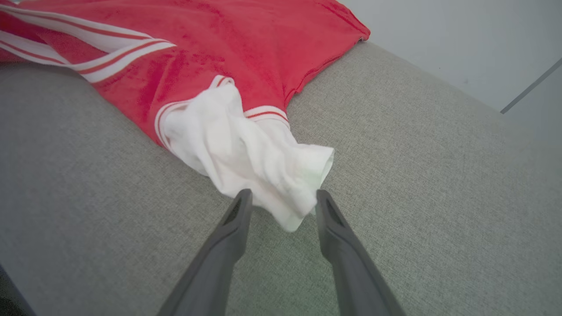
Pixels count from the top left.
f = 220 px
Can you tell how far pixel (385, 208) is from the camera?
Pixel (385, 208) sits 0.169 metres from the camera.
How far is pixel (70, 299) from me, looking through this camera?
Pixel (70, 299) appears at a camera distance of 0.112 metres.
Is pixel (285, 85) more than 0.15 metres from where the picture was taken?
yes
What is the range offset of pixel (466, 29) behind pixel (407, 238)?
Pixel (466, 29) sits deeper in the scene than pixel (407, 238), by 0.265 metres.
